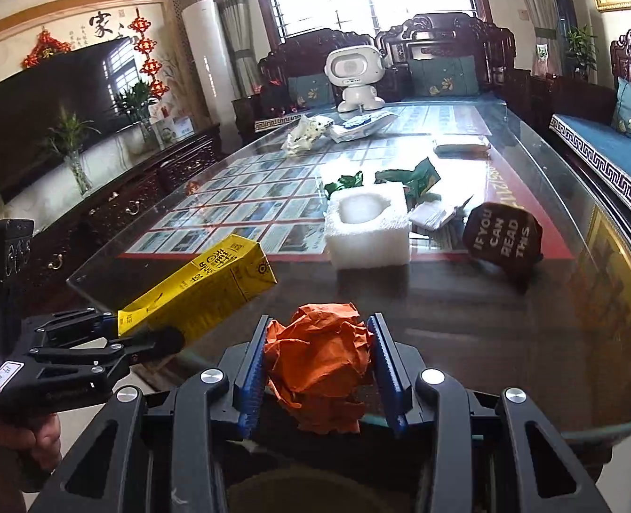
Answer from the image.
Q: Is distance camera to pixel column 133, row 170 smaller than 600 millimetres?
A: Nope
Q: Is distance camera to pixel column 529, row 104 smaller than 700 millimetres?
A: Nope
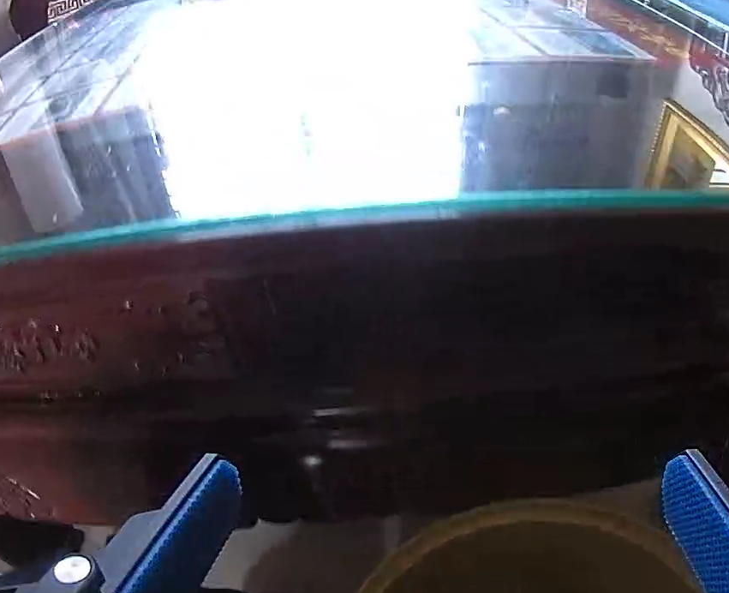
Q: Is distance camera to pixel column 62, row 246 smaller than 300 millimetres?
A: Yep
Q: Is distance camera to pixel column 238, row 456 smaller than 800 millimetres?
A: Yep
